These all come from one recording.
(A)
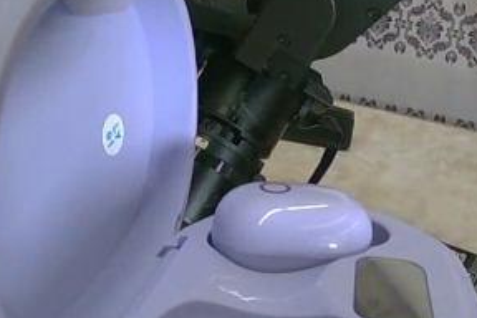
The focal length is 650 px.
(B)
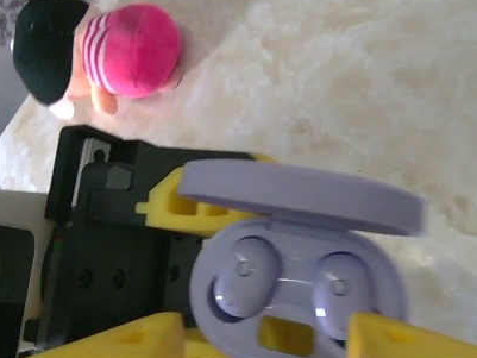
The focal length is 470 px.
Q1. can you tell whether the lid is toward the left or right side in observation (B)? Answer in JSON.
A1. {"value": "right"}

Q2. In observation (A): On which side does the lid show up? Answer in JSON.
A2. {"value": "left"}

